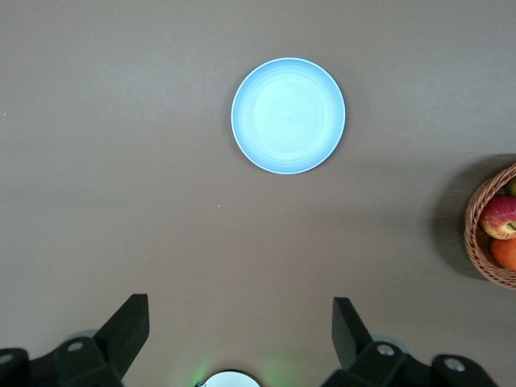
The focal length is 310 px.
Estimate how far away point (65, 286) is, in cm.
68.6
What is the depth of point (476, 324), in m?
0.638
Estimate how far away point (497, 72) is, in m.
0.527
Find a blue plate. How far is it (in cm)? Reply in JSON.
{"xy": [289, 108], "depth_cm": 55.8}
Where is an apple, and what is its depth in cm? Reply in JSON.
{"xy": [497, 219], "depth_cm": 51.1}
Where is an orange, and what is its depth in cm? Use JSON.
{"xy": [502, 249], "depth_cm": 53.9}
